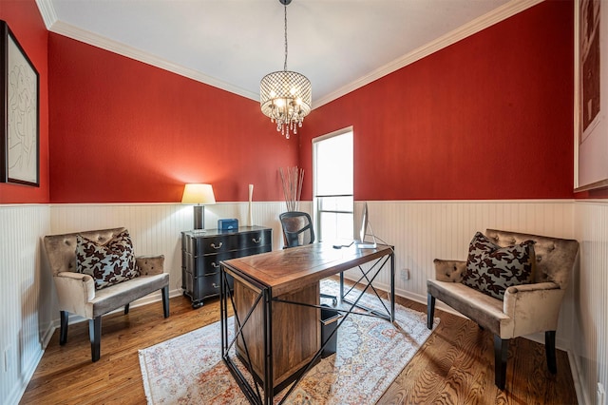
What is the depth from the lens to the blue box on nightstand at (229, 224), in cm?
308.8
